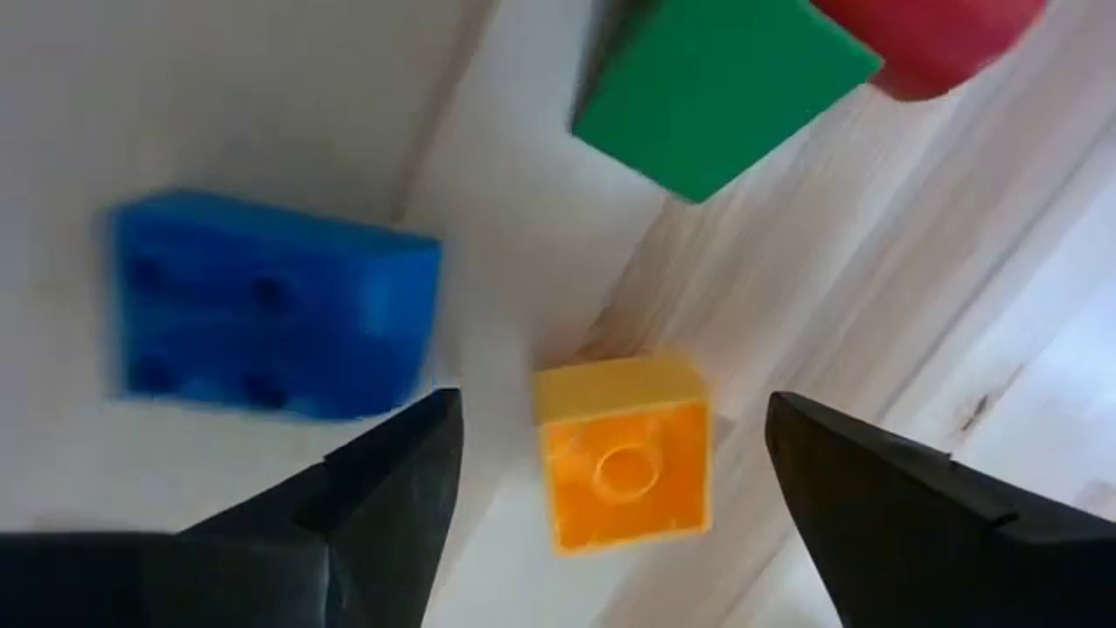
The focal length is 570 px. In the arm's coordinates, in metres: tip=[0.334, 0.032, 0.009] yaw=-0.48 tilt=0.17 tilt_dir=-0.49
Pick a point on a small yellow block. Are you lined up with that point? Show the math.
Small yellow block: pixel (619, 463)
Going straight down, the gripper lands at: (625, 413)
Error right in the image ≈ -0.003 m
Error up in the image ≈ -0.006 m
Image right, in the arm's axes = (cos(yaw), sin(yaw)) = (cos(-0.48), sin(-0.48)) = (0.887, -0.462)
Image up, in the arm's axes = (-sin(yaw), cos(yaw)) = (0.462, 0.887)
Move = error right * image right + error up * image up = -0.003 * (0.887, -0.462) + (-0.006) * (0.462, 0.887) = (-0.005, -0.004) m
New position = tip + move = (0.334, 0.032) + (-0.005, -0.004) = (0.329, 0.028) m
Length of the move = sqrt((-0.005)^2 + (-0.004)^2) = 0.006 m
Lined up (within 0.02 m)? 0.006 < 0.02, so yes
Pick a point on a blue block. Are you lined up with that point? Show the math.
Blue block: pixel (262, 323)
Going straight down, the gripper lands at: (625, 413)
Error right in the image ≈ -0.059 m
Error up in the image ≈ 0.025 m
Image right, in the arm's axes = (cos(yaw), sin(yaw)) = (cos(-0.48), sin(-0.48)) = (0.887, -0.462)
Image up, in the arm's axes = (-sin(yaw), cos(yaw)) = (0.462, 0.887)
Move = error right * image right + error up * image up = -0.059 * (0.887, -0.462) + 0.025 * (0.462, 0.887) = (-0.041, 0.049) m
New position = tip + move = (0.334, 0.032) + (-0.041, 0.049) = (0.293, 0.081) m
Length of the move = sqrt((-0.041)^2 + 0.049^2) = 0.064 m
Lined up (within 0.02 m)? 0.064 >= 0.02, so no
